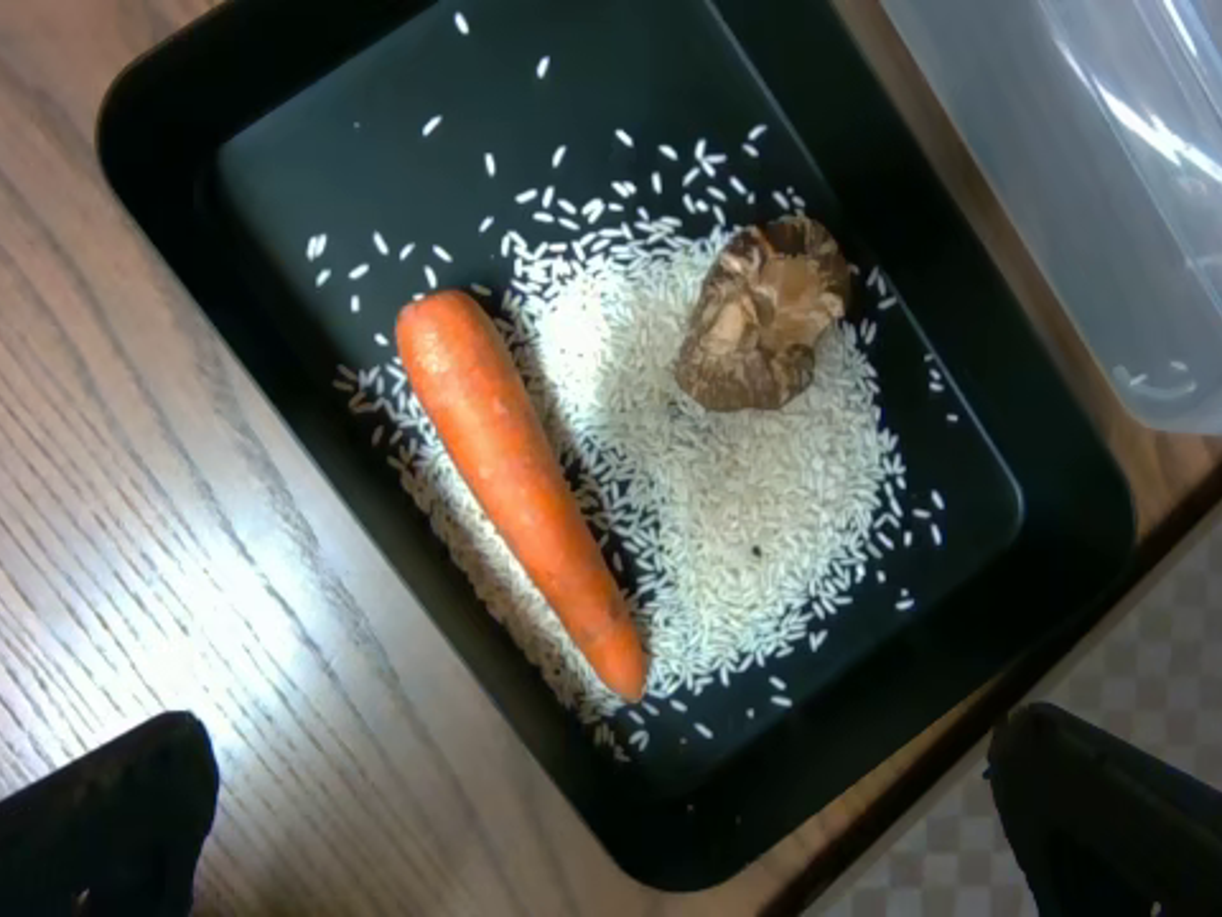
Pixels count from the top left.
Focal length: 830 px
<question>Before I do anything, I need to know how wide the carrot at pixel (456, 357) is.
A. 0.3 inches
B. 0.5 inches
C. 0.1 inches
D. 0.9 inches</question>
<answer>D.</answer>
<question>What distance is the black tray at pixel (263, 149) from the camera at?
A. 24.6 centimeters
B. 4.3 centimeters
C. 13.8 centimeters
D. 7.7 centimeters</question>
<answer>A.</answer>
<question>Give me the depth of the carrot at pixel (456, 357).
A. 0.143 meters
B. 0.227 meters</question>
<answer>B.</answer>
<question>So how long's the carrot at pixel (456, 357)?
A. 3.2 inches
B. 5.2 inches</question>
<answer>B.</answer>
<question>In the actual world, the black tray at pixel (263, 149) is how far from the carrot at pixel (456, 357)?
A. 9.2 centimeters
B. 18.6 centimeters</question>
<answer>A.</answer>
